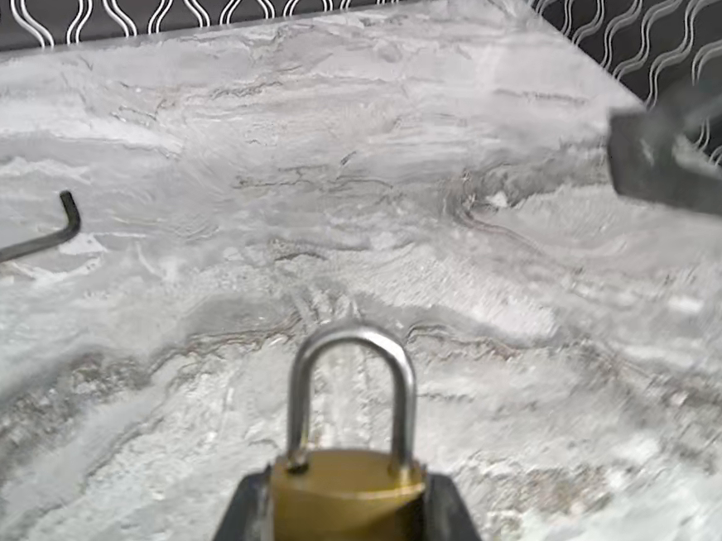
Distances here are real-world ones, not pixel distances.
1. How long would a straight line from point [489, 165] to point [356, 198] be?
0.151 metres.
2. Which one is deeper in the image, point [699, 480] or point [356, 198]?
Point [356, 198].
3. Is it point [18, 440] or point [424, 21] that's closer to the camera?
Point [18, 440].
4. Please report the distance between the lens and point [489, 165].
0.545 metres.
